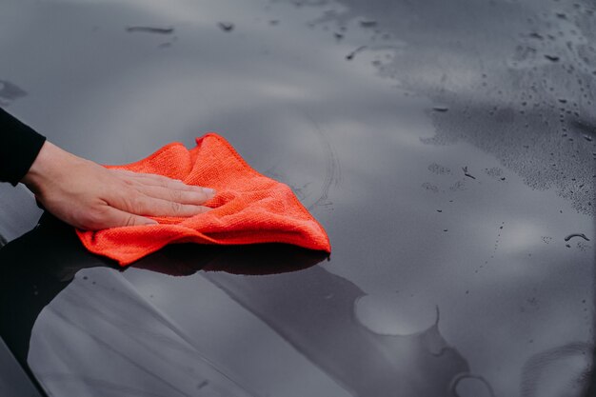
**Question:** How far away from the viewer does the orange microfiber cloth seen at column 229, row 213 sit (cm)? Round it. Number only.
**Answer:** 97

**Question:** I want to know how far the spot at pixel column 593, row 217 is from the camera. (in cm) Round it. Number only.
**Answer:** 97

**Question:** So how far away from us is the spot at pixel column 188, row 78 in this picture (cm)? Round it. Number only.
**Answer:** 113

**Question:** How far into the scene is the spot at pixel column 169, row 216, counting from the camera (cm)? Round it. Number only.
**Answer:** 100

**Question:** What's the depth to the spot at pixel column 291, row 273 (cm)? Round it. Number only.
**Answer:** 92

